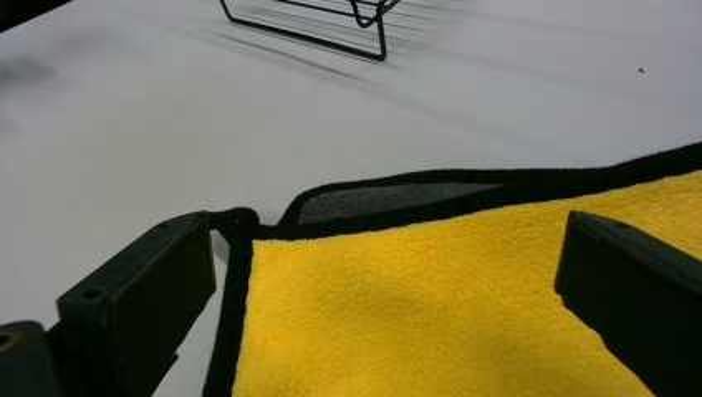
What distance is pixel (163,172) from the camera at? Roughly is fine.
0.24 m

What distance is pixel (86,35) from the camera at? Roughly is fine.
0.42 m

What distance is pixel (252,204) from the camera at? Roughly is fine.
0.20 m

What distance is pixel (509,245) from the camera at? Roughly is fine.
0.15 m

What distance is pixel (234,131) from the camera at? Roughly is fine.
0.25 m

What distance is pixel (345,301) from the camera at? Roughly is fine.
0.15 m

